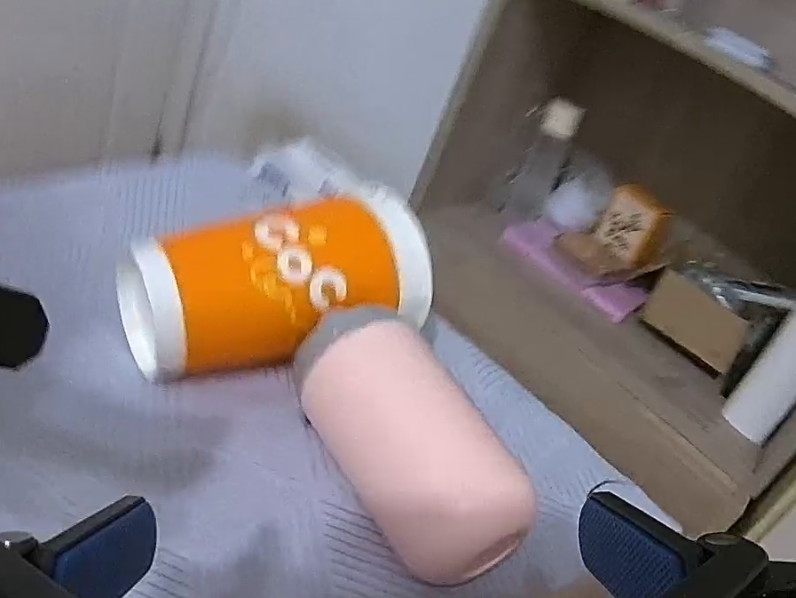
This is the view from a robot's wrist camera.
If this photo were rotated 90 degrees clockwise, would the pink tumbler near (420, 457) end up above or below the orange cup near (278, 288)?
below

If this photo were flipped horizontally, which side of the orange cup near (278, 288) would the pink tumbler near (420, 457) appear on, left or right?
left

If the photo were read like a map with north at the top, which of the orange cup near (278, 288) or the pink tumbler near (420, 457) would be further south?
the pink tumbler

